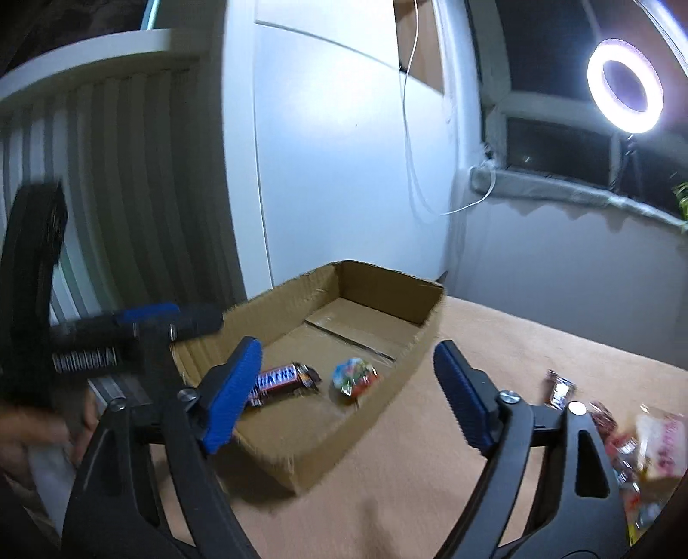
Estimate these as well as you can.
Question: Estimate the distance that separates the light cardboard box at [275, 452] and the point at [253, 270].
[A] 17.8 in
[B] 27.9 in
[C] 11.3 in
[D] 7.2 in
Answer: D

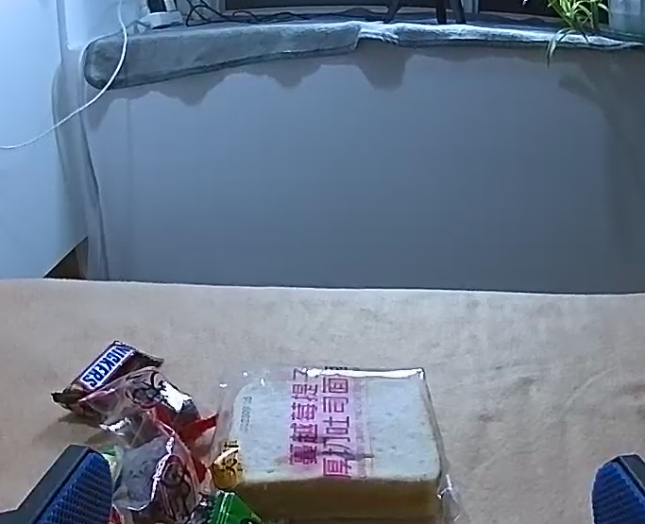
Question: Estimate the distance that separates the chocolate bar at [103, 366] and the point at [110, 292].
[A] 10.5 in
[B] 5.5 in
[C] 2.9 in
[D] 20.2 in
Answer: B

